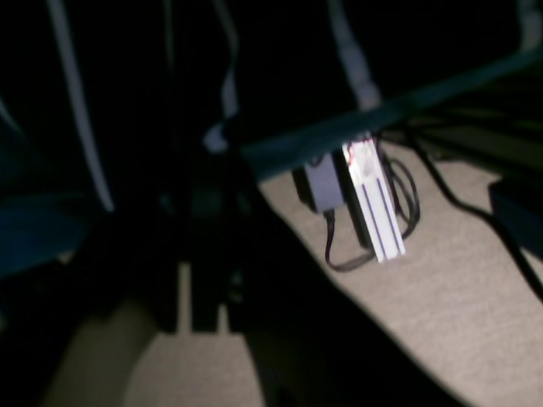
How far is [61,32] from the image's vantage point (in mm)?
110

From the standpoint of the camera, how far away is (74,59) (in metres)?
0.112

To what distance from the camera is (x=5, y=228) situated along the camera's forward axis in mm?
132

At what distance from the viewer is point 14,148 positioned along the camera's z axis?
4.99 inches

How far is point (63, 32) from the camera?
0.361ft

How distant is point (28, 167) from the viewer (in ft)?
0.427
